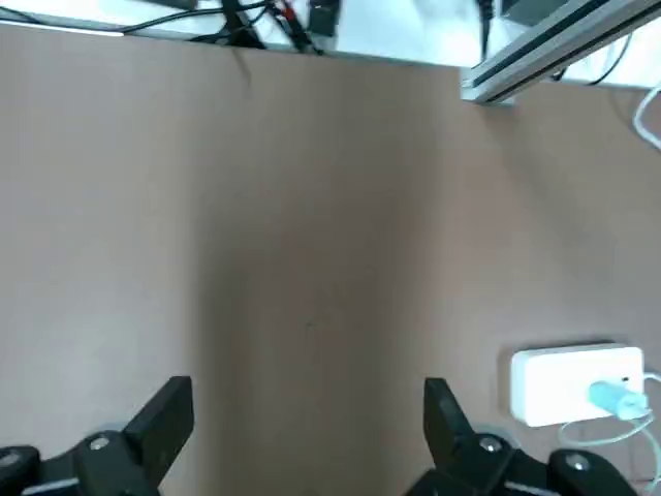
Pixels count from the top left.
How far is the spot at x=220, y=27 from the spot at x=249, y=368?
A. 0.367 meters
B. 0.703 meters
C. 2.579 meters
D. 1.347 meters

A. 0.367 meters

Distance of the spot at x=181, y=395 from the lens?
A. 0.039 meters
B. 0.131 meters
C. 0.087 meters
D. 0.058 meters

B. 0.131 meters

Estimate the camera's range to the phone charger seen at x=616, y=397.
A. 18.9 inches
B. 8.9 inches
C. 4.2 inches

A. 18.9 inches

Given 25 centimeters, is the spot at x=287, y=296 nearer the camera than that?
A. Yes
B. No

B. No

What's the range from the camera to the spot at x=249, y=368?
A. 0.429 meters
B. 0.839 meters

A. 0.429 meters

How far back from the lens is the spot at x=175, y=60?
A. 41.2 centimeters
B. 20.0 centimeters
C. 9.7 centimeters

A. 41.2 centimeters

